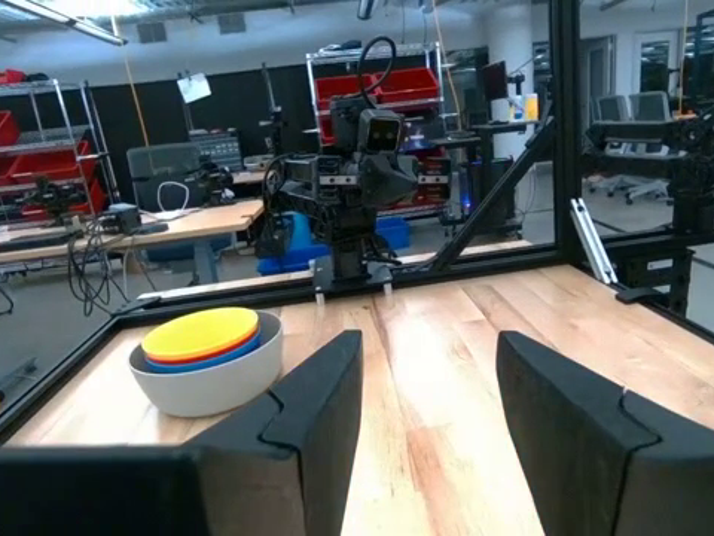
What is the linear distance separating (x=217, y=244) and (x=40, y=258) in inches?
34.33

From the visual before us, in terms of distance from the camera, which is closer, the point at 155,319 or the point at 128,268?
the point at 155,319

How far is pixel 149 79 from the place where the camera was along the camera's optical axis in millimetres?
4184

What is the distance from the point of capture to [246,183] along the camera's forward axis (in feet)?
10.33

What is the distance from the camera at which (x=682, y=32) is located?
423.3 centimetres

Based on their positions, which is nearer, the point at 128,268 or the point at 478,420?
the point at 478,420

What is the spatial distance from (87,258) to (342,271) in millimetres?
1803

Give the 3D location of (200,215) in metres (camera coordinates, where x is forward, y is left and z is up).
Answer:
(2.512, 0.794, 0.268)

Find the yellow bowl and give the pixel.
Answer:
(201, 334)

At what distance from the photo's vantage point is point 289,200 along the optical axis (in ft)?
2.96

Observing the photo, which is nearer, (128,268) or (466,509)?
(466,509)

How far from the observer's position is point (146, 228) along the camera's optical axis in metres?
2.28

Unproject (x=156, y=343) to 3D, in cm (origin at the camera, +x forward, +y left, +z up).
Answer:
(51.3, 20.7, -7.8)

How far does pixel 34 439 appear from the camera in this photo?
0.50 m

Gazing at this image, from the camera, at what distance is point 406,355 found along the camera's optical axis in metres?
0.56

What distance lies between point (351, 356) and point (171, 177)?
3.08m

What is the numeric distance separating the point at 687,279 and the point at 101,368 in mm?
922

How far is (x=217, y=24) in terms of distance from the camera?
4.24 metres
